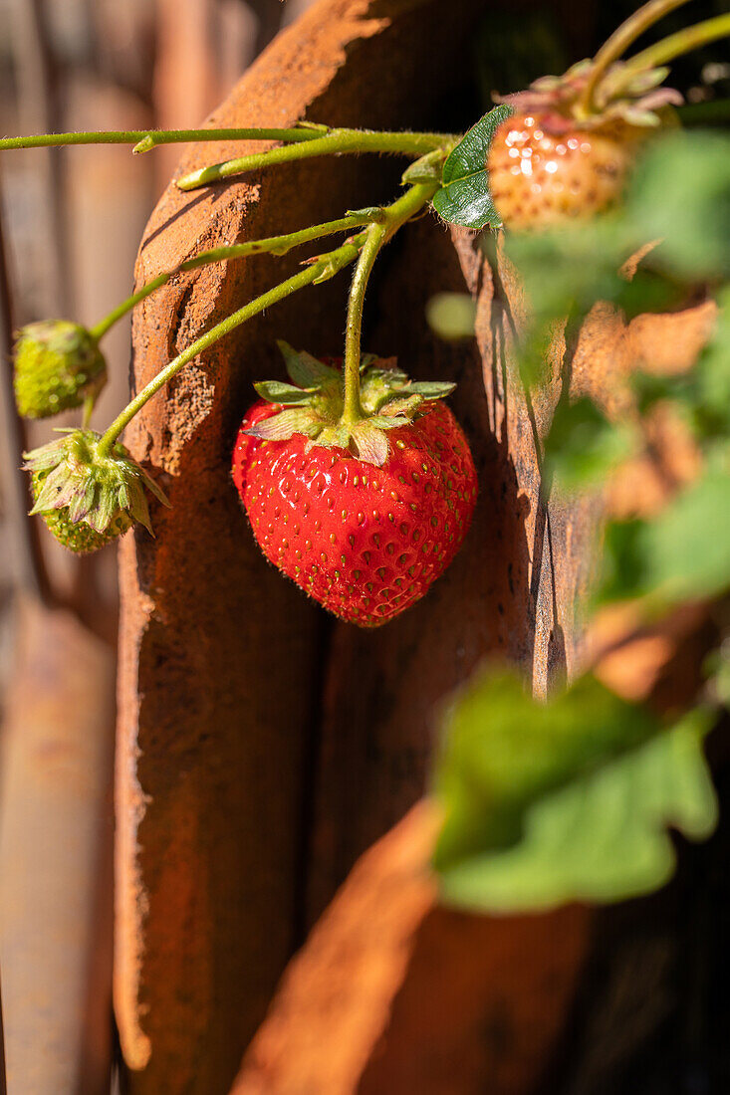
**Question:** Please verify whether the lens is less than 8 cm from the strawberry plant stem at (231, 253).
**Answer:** No

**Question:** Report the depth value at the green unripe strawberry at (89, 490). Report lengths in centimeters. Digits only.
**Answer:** 19.7

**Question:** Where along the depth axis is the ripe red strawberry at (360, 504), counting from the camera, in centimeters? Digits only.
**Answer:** 20.3

